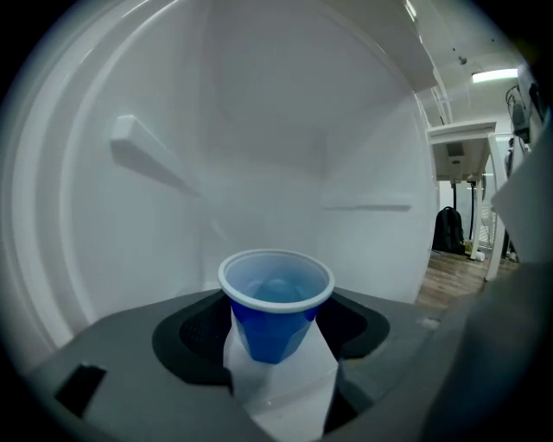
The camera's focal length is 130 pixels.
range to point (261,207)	19cm
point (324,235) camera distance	21cm
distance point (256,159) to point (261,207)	7cm
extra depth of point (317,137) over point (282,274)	10cm
